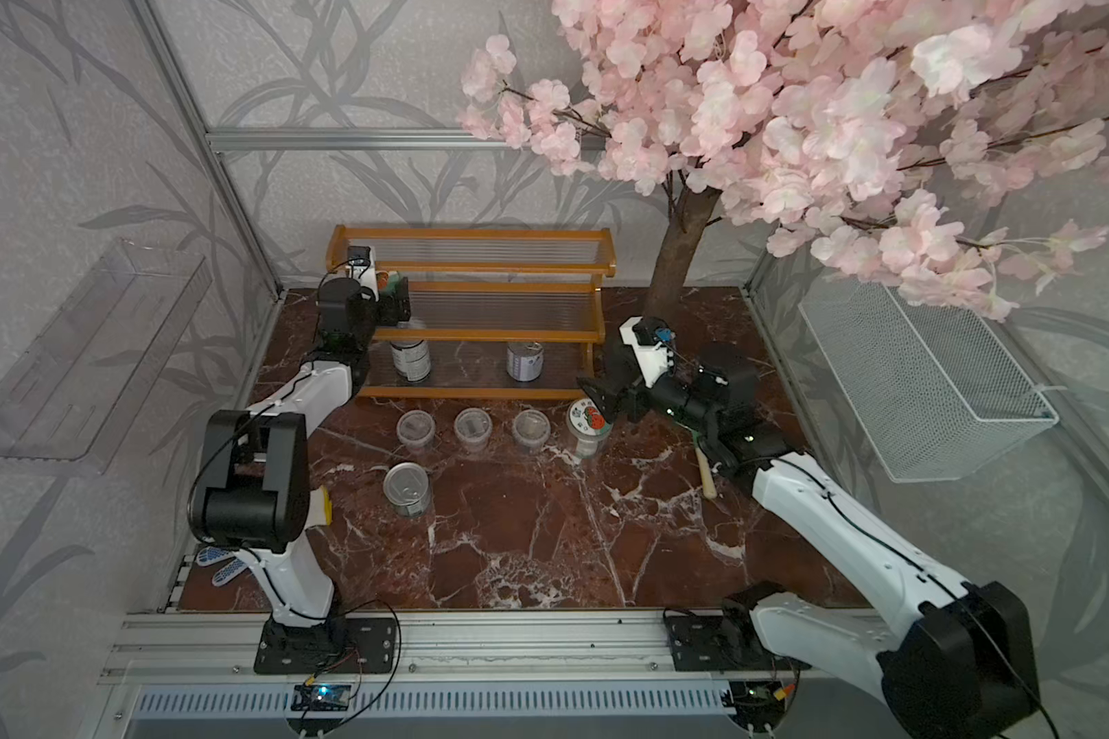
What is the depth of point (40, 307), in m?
0.641
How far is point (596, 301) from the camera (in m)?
0.966
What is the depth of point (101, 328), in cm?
73.5
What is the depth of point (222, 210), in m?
1.057
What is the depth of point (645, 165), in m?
0.612
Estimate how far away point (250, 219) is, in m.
1.103
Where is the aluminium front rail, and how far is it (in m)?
(153, 667), 0.733 m
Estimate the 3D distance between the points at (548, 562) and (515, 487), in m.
0.138
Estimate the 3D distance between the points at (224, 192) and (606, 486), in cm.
94.5
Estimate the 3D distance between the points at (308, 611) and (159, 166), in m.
0.755
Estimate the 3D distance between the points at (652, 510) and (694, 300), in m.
0.542
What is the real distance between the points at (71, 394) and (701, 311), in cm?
118.4
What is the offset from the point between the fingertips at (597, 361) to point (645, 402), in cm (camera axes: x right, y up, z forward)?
5.0, -5.2, -7.7
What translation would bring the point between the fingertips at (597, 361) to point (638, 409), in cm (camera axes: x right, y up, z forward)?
4.0, -6.1, -8.0
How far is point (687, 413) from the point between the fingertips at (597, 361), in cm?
16.2
